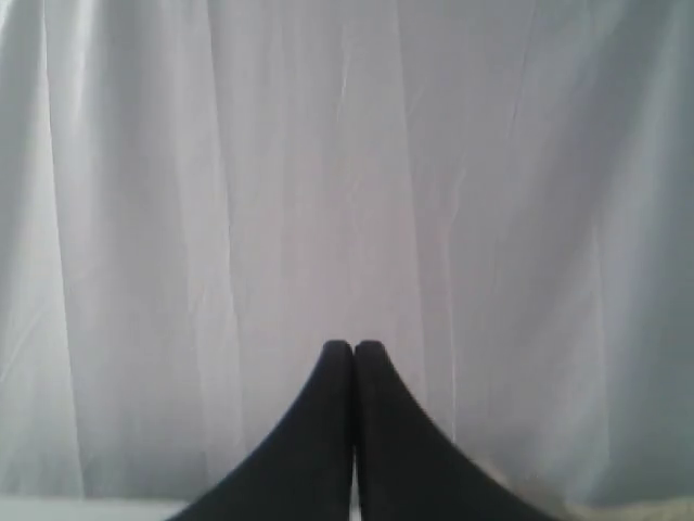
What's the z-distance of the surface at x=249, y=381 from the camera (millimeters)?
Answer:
The surface at x=249, y=381 sits about 549 mm away.
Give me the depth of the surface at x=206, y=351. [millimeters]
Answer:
I'd say 556 mm.
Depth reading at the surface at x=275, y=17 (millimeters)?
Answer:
Roughly 515 mm.
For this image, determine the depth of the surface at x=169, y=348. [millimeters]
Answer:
The camera is 564 mm from the surface at x=169, y=348.
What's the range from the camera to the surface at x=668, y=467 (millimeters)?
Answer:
Roughly 507 mm.
